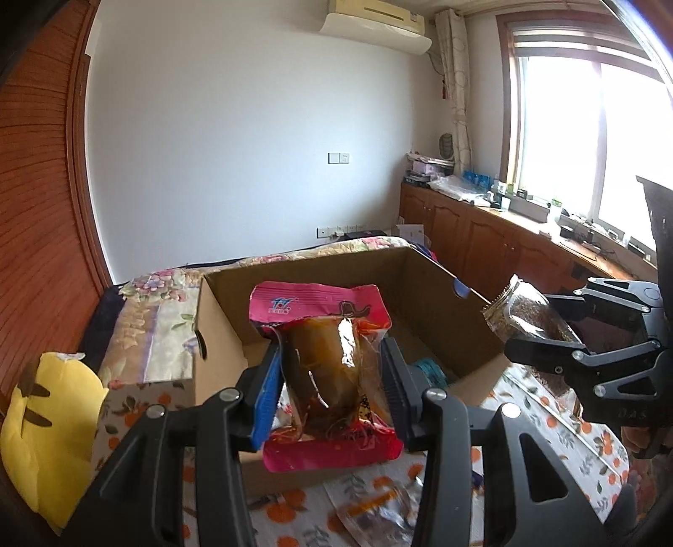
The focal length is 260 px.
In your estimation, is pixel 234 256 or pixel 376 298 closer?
pixel 376 298

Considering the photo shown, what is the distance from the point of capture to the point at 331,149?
177.8 centimetres

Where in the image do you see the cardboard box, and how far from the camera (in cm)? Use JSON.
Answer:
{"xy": [219, 333], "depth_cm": 27.3}

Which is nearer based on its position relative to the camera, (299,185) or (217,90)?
(217,90)

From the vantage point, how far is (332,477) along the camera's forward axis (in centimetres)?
19.0

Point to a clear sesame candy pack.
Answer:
[526,316]

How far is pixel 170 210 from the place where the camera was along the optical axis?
154.5 centimetres

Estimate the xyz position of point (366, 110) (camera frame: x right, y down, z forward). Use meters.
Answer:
(0.251, -1.314, 1.702)

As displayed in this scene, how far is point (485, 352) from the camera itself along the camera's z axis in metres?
0.265

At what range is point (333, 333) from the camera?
114 millimetres

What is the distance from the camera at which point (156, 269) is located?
66.38 inches

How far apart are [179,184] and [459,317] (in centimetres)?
185.7

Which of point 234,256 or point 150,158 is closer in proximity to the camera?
point 150,158

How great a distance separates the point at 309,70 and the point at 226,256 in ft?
5.097

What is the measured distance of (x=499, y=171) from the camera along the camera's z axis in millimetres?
1521

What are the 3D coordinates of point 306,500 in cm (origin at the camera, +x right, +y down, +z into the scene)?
(-2.7, 21.1, 17.7)

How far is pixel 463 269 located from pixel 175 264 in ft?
6.997

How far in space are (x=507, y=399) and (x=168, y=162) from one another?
2019 millimetres

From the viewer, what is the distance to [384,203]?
2.160 metres
